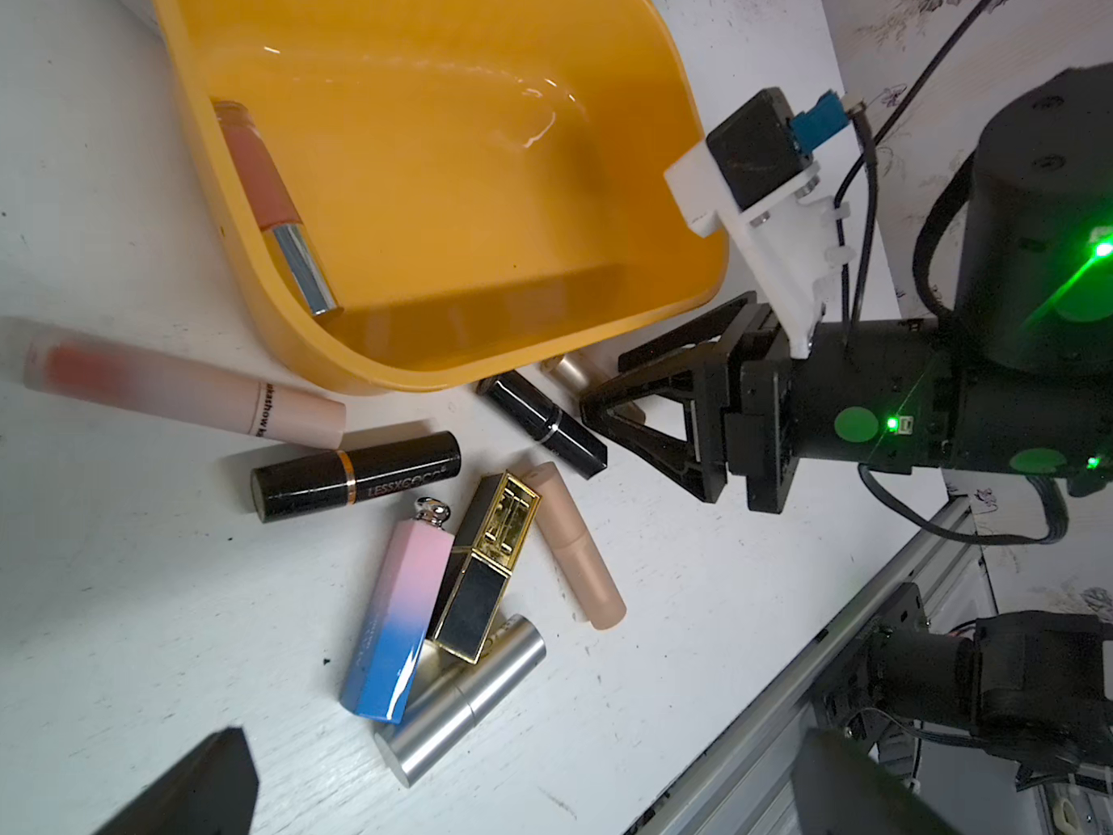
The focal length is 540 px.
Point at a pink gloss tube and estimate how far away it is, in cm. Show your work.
Pixel: (84, 367)
Endpoints: (179, 419), (192, 361)
Size in the image = √((192 − 179)² + (419 − 361)²) = 59 px
True size ≈ 1.9 cm
Distance = focal length × true size / size in the image = 540 × 1.9 / 59 = 17.4 cm
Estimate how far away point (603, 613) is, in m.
0.27
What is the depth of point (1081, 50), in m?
0.51
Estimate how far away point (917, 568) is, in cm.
53.5
